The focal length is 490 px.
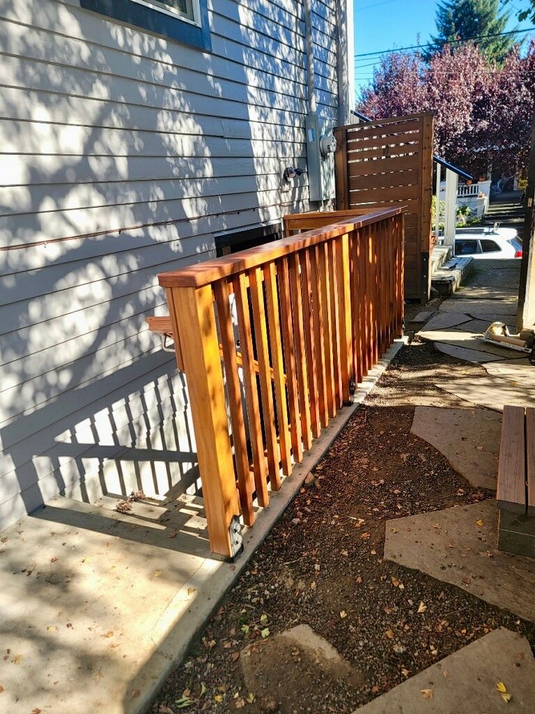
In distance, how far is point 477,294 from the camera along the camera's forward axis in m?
7.68

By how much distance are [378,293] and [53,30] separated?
2.94 meters

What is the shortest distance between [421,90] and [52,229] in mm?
23400

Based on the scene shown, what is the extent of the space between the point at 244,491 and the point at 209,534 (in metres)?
0.24

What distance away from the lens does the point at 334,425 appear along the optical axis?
3.33 m

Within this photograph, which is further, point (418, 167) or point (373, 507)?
point (418, 167)

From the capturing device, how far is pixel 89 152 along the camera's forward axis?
3000 millimetres

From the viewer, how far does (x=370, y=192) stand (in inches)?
282

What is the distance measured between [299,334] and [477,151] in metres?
24.8

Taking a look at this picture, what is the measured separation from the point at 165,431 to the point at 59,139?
2.18 meters

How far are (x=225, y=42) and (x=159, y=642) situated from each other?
4.63m

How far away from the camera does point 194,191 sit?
4.04 metres

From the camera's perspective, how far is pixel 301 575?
2.13m

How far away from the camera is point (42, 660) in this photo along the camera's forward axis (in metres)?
1.69

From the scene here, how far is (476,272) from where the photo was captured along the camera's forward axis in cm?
959

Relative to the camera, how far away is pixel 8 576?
2.10 m

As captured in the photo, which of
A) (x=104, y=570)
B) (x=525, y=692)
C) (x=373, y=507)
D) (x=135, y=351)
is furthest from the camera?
(x=135, y=351)

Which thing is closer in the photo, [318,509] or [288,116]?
[318,509]

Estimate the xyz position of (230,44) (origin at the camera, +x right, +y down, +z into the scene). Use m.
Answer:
(-0.34, -2.83, 4.44)

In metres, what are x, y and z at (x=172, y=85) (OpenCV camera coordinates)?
(-0.72, -2.06, 3.71)

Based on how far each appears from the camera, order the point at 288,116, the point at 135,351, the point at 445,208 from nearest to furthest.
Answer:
1. the point at 135,351
2. the point at 288,116
3. the point at 445,208

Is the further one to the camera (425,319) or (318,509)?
(425,319)

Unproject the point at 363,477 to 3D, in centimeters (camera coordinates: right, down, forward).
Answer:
(55, 70, 281)
